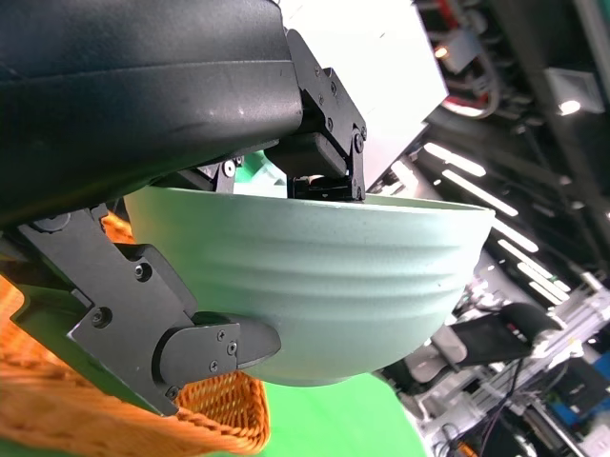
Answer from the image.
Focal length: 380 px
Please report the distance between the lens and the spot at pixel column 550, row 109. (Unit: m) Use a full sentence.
By my estimate, the spot at pixel column 550, row 109 is 2.78m from the camera.
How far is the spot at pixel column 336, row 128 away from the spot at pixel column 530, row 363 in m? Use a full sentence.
A straight line from the spot at pixel column 336, row 128 to the spot at pixel column 530, row 363 would be 2.36m long.
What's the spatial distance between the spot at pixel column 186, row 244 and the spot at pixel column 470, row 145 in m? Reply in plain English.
Straight-line distance, the spot at pixel column 186, row 244 to the spot at pixel column 470, row 145: 4.85m.
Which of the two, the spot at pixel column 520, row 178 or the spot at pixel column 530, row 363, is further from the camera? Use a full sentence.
In this photo, of the spot at pixel column 520, row 178 and the spot at pixel column 530, row 363, the more distant one is the spot at pixel column 520, row 178.
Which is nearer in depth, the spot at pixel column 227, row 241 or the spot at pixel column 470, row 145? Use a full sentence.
Measured from the camera, the closer of the spot at pixel column 227, row 241 and the spot at pixel column 470, row 145 is the spot at pixel column 227, row 241.
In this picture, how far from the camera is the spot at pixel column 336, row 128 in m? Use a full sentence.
The camera is separated from the spot at pixel column 336, row 128 by 0.14m.
